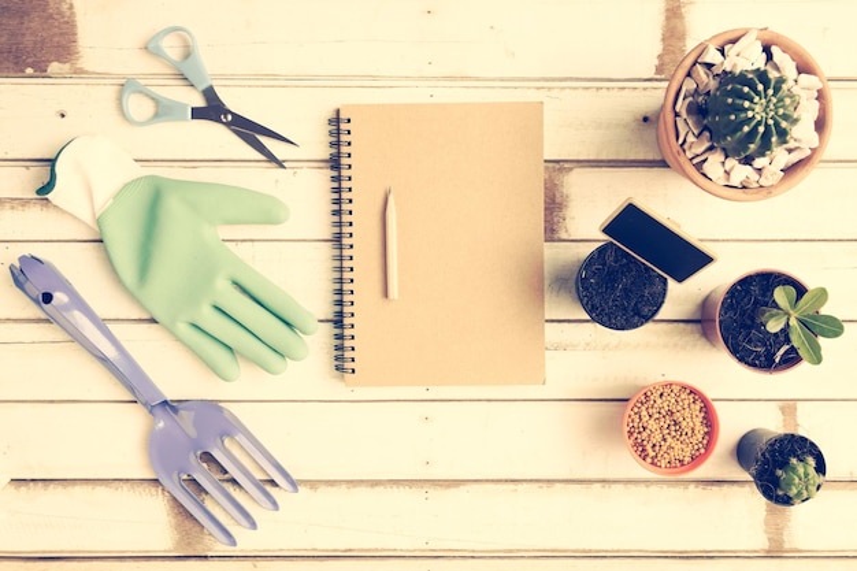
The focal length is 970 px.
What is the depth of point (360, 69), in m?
0.729
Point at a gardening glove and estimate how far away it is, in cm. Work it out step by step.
Pixel: (182, 256)
Endpoints: (65, 147), (303, 358)
Size in pixels = sqrt((303 - 65)^2 + (358 - 147)^2) = 318 px
True size ≈ 23.8 cm
Distance = focal length * true size / size in pixels = 970 * 23.8 / 318 = 72.6 cm
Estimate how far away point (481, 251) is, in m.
0.727
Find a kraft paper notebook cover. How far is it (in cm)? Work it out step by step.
Pixel: (441, 243)
Endpoints: (438, 103), (441, 382)
Size in pixels = sqrt((441 - 438)^2 + (382 - 103)^2) = 279 px
True size ≈ 21.0 cm
Distance = focal length * true size / size in pixels = 970 * 21.0 / 279 = 73.0 cm
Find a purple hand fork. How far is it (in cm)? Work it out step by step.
Pixel: (171, 418)
Endpoints: (18, 259), (267, 508)
Size in pixels = sqrt((267 - 18)^2 + (508 - 259)^2) = 352 px
True size ≈ 26.6 cm
Distance = focal length * true size / size in pixels = 970 * 26.6 / 352 = 73.3 cm
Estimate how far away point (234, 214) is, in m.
0.718
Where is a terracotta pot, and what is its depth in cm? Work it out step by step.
Pixel: (692, 170)
Endpoints: (661, 154), (828, 85)
Size in pixels = sqrt((828 - 661)^2 + (154 - 85)^2) = 181 px
True size ≈ 12.3 cm
Distance = focal length * true size / size in pixels = 970 * 12.3 / 181 = 65.9 cm
